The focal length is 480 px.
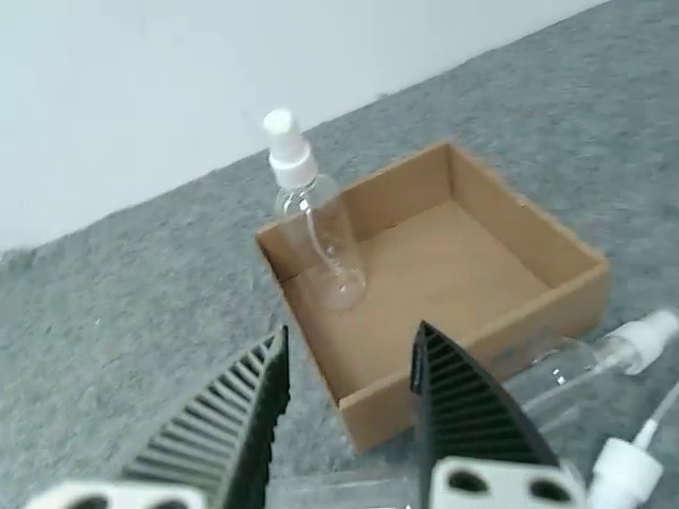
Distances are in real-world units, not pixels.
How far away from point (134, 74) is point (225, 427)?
0.430 meters

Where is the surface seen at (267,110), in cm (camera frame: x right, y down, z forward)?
(-7.3, -15.4, 49.8)

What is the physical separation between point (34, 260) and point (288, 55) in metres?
0.337

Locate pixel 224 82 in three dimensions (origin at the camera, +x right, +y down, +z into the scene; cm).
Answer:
(-11.0, -17.1, 46.4)

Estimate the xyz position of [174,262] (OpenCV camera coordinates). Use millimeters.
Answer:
(-148, 3, 435)

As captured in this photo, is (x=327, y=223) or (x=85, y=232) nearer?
(x=327, y=223)

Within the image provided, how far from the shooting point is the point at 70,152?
460mm

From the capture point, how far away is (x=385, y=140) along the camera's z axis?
0.467 meters

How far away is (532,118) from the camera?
431mm

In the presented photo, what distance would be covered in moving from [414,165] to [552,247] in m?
0.120

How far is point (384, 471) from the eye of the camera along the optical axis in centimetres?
25.8

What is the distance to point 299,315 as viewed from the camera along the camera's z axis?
13.71 inches

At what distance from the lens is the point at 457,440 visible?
0.085 meters

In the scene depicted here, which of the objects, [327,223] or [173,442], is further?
[327,223]

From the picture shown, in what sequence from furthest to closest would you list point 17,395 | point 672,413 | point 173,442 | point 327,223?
point 17,395
point 327,223
point 672,413
point 173,442

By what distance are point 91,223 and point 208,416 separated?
19.26 inches

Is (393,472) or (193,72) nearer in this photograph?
(393,472)

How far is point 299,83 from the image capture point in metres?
0.489

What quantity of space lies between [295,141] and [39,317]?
0.334 meters

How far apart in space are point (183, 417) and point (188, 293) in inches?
12.78

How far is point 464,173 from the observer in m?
0.359

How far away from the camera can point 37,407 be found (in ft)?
1.194

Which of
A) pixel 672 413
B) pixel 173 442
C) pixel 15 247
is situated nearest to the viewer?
pixel 173 442
